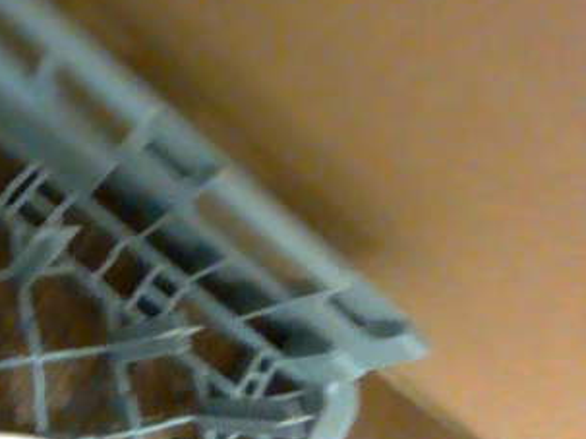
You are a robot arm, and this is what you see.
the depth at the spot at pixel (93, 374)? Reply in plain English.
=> Seen from the camera, the spot at pixel (93, 374) lies at a depth of 27.3 centimetres.
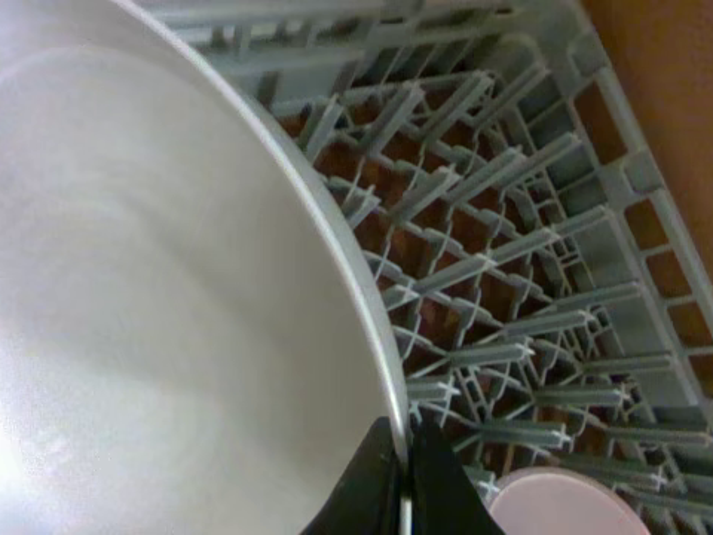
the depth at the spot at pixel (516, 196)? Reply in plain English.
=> Seen from the camera, the spot at pixel (516, 196) lies at a depth of 38.9 centimetres.
